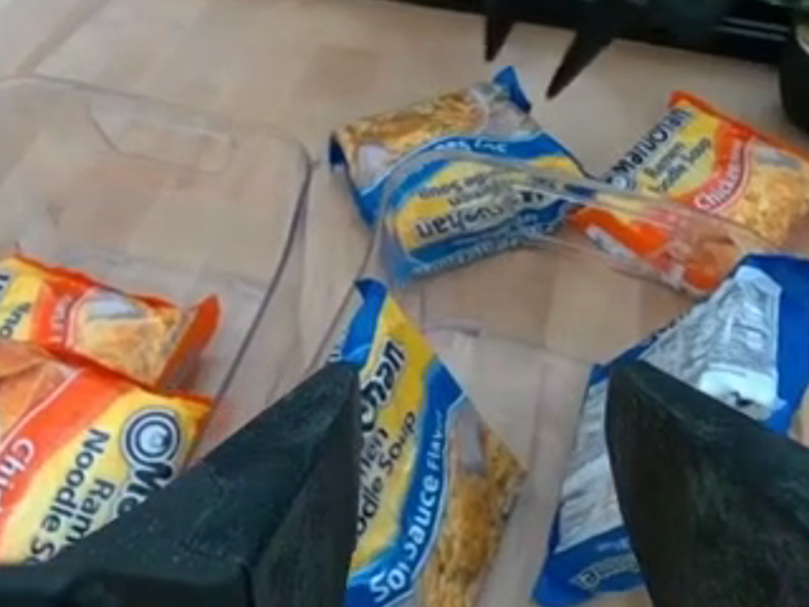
A point further along the ray from the orange Maruchan packet located at (49, 443) past the blue-and-yellow packet located at (466, 208) lies on which side of the blue-and-yellow packet located at (466, 208), left or right?
right

Picture a shutter sliding down over the image from the top. Which gets covered first: the orange Maruchan packet located at (49, 443) or the blue-and-yellow packet located at (466, 208)?
the blue-and-yellow packet

If a robot used the blue-and-yellow packet located at (466, 208)'s position as its estimate of where the orange Maruchan packet located at (49, 443) is, which way would that estimate be off in the image, right or left?
right

If paint floods the photo upward from the bottom, does the blue-and-yellow packet located at (466, 208) stay clear of it longer than the orange Maruchan packet located at (49, 443)?
yes

